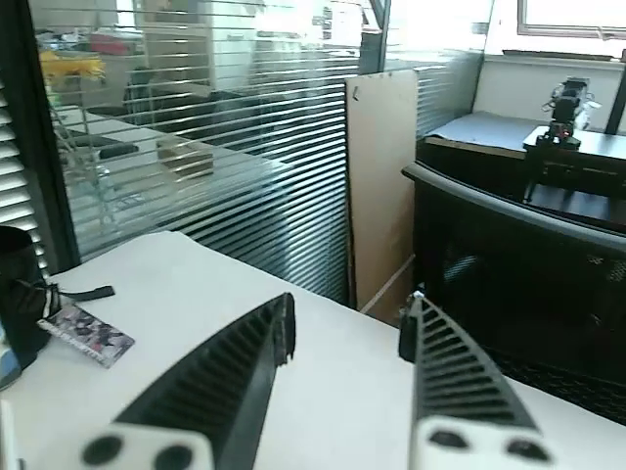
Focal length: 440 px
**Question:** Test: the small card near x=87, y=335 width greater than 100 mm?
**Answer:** no

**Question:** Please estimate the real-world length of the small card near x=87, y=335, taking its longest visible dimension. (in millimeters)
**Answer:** 93

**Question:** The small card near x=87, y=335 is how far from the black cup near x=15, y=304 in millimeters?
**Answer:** 85

